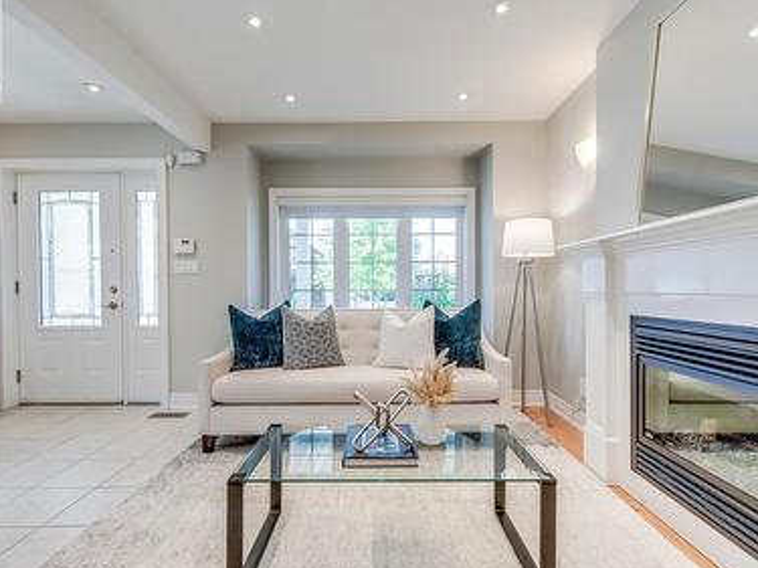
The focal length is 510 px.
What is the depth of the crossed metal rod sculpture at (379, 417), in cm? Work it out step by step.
Endpoints: (359, 392), (359, 454)
True size ≈ 25.8 cm
Size in pixels = 454 − 392 = 62 px
Distance from the camera = focal length × true size / size in pixels = 510 × 25.8 / 62 = 212.2 cm
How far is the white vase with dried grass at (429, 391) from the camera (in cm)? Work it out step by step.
Endpoints: (440, 351), (439, 444)
True size ≈ 37.7 cm
Size in pixels = √((440 − 439)² + (444 − 351)²) = 93 px
Distance from the camera = focal length × true size / size in pixels = 510 × 37.7 / 93 = 206.7 cm
